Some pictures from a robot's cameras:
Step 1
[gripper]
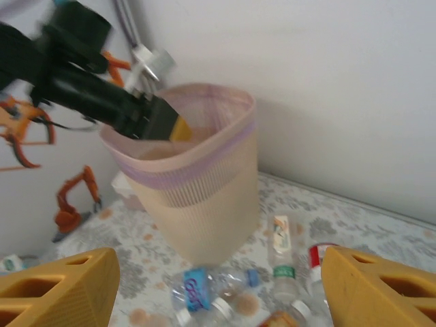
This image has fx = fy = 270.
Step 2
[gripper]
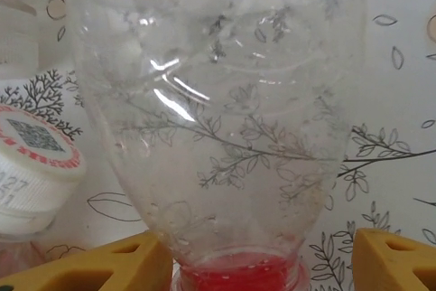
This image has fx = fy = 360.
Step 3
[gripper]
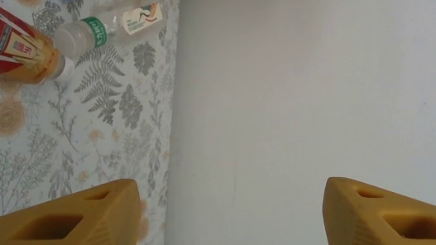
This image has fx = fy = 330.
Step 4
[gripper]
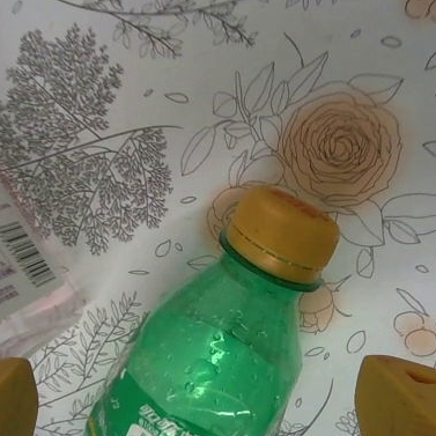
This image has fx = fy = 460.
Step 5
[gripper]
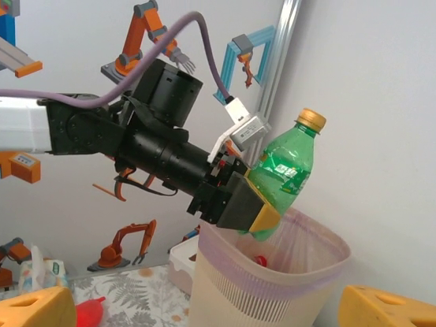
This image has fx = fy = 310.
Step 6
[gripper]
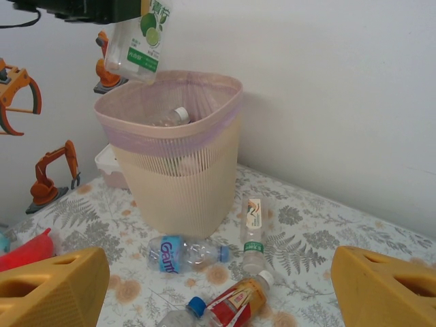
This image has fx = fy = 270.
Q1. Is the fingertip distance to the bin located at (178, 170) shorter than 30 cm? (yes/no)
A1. no

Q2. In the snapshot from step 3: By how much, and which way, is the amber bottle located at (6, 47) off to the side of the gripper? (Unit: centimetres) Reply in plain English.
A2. About 20.3 cm left, I think.

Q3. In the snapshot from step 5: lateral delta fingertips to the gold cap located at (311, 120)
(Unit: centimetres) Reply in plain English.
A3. Around 11.7 cm right.

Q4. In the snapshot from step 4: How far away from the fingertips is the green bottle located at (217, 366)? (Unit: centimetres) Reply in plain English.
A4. Around 2.9 cm, I'd say.

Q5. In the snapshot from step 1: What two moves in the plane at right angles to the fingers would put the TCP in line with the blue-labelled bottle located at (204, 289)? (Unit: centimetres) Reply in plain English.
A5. Go 2.6 cm left and 34.0 cm down.

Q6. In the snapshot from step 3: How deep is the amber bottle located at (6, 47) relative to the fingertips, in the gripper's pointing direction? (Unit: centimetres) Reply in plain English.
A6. About 20.4 cm along the axis.

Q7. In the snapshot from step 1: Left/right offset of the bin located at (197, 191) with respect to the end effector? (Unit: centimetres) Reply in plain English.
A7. My estimate is 3.2 cm left.

